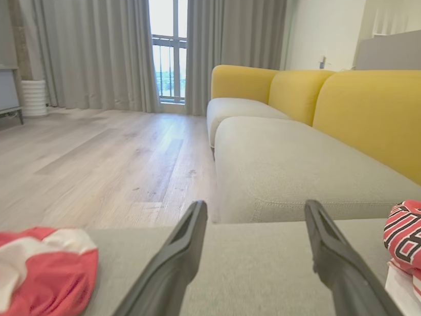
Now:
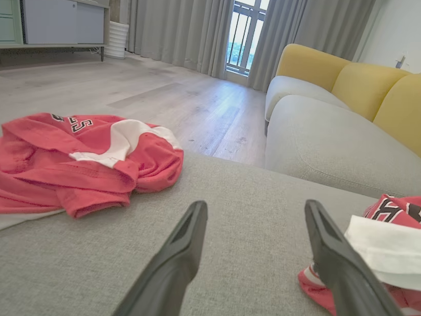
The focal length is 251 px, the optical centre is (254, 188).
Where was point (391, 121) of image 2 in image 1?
[329, 120]
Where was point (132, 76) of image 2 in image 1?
[60, 133]
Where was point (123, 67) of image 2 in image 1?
[47, 125]
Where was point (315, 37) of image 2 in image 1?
[240, 53]
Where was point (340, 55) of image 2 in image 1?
[267, 65]
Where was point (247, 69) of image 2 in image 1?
[182, 98]
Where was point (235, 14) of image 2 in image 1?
[155, 47]
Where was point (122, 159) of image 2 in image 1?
[4, 305]
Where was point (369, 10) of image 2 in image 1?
[283, 19]
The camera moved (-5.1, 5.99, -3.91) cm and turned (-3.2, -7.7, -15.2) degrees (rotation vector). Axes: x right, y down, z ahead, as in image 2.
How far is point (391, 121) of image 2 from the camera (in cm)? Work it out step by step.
In image 1: (329, 120)
Lens distortion: small
Without the rotation = (329, 120) rotated by (3.2, 7.7, 15.2) degrees = (387, 129)
Disparity in y = 129 − 121 = 8 px, too small to triangulate
Depth by eye ≈ 135.9 cm
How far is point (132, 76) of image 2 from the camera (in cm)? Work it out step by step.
In image 1: (60, 133)
Lens distortion: too large to triangulate
Depth by eye ≈ 223.0 cm
